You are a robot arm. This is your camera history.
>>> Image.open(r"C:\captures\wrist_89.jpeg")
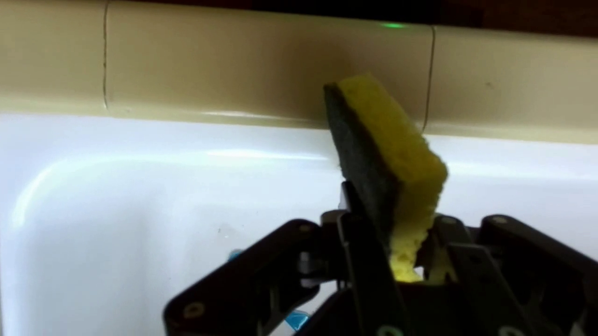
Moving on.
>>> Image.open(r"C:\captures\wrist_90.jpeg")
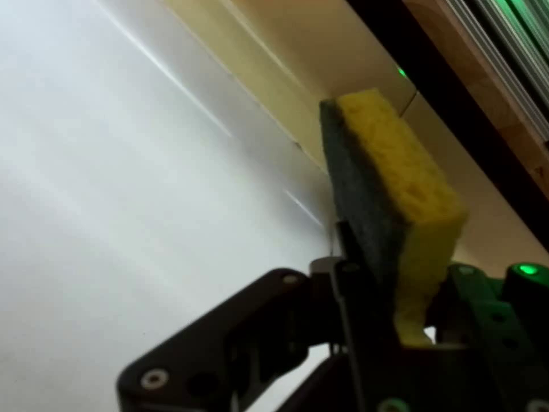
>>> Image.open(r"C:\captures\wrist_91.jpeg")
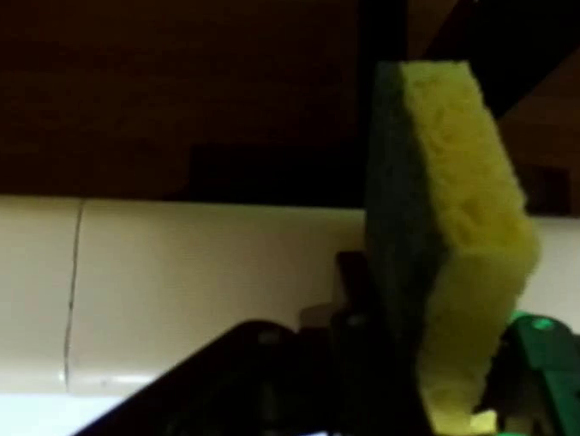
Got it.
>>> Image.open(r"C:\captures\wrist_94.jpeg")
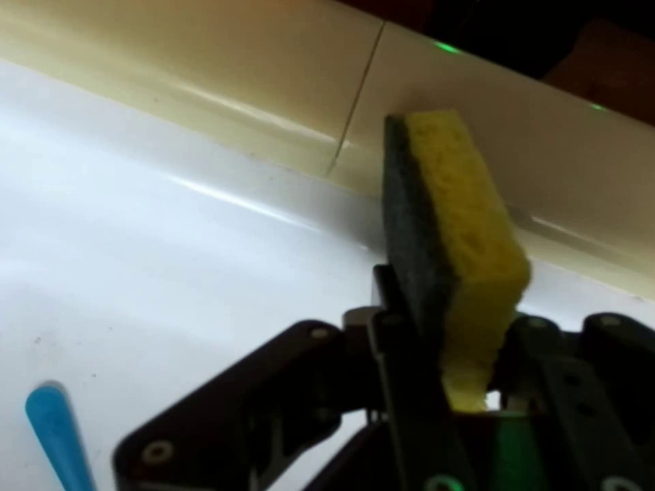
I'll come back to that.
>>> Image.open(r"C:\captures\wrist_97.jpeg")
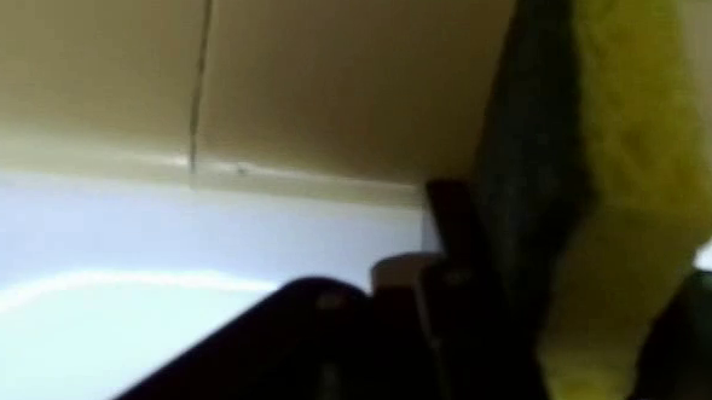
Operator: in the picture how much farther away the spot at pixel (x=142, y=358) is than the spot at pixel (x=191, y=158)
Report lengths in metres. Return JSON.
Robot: {"result_m": 0.04}
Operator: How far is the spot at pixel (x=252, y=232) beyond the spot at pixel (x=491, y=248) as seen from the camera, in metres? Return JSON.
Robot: {"result_m": 0.07}
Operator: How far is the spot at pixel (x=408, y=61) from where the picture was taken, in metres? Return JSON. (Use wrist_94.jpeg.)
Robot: {"result_m": 0.17}
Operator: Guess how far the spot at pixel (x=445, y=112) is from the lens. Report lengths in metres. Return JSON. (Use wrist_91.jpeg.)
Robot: {"result_m": 0.11}
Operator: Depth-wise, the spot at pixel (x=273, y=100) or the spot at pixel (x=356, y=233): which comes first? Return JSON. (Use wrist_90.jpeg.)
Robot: {"result": "spot at pixel (x=356, y=233)"}
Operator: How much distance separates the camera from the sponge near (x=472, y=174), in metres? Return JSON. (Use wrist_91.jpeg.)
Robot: {"result_m": 0.10}
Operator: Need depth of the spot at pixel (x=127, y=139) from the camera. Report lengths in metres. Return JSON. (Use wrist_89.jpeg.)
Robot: {"result_m": 0.20}
